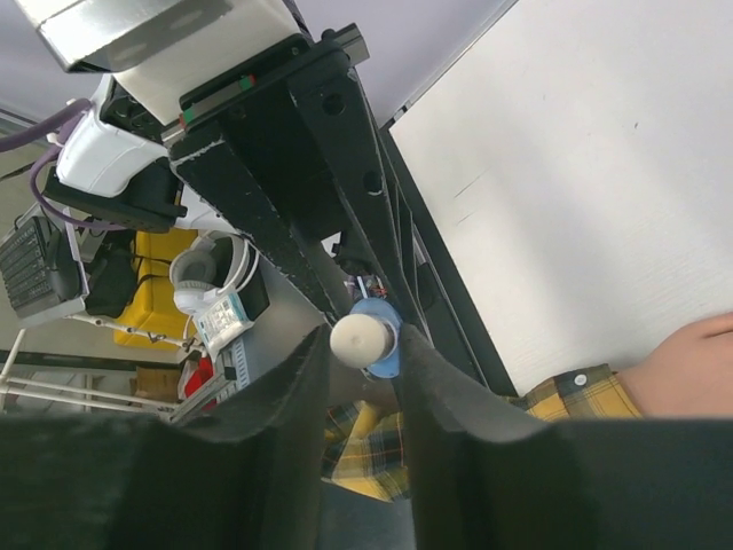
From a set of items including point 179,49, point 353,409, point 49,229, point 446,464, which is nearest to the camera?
point 446,464

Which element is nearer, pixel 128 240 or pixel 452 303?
pixel 452 303

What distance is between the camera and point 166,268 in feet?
8.51

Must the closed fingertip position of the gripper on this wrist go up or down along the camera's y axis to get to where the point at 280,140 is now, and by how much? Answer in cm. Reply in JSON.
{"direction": "up", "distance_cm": 6.9}

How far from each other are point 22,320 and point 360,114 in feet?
2.97

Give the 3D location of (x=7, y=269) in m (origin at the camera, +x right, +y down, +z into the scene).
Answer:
(-0.661, -0.020, 0.811)

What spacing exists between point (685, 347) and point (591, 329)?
3.76 inches

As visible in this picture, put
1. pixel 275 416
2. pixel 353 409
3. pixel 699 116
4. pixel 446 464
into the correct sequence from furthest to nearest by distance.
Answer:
pixel 353 409, pixel 699 116, pixel 275 416, pixel 446 464

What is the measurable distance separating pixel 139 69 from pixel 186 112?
0.060ft

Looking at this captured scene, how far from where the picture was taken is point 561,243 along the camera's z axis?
533mm

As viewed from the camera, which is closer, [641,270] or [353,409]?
[641,270]

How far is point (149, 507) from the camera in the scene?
34mm

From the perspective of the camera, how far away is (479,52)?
685 millimetres

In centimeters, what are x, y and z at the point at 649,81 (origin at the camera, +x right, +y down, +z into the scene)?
(32.1, -22.6, 50.3)

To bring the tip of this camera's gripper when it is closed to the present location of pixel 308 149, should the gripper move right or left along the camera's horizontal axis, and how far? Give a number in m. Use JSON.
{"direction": "left", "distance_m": 0.022}

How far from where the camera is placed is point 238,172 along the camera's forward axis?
154mm

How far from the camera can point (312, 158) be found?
17.7 centimetres

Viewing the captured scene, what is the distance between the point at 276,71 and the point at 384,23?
664mm

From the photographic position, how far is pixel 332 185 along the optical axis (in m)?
0.19

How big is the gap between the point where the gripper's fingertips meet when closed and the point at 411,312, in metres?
0.04

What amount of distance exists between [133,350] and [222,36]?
283.9 centimetres

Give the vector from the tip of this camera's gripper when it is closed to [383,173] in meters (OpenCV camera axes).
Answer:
(0.007, -0.058, 0.018)

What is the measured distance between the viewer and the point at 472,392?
0.09 metres

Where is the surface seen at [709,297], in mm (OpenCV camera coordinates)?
(327, 16, 424)

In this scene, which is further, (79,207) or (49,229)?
(49,229)

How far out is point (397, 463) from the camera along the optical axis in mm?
535

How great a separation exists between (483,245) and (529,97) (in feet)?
0.70
